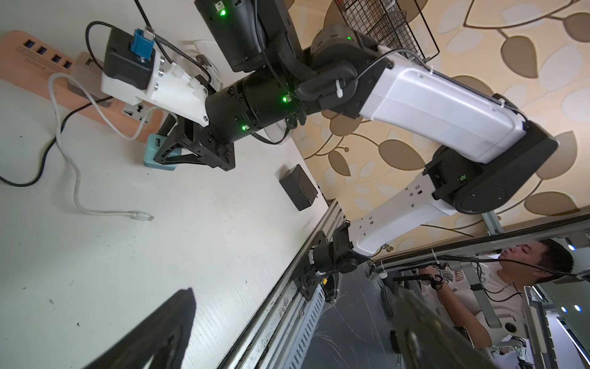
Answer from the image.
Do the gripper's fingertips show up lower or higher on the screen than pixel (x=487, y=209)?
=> In the image, the gripper's fingertips appear lower than pixel (x=487, y=209).
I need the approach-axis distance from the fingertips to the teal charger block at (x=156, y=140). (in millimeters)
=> Approx. 221 mm.
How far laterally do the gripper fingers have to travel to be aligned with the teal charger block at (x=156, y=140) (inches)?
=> 7.6 in left or so.
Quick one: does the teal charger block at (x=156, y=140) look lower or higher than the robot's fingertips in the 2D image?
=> The teal charger block at (x=156, y=140) is higher in the 2D image.
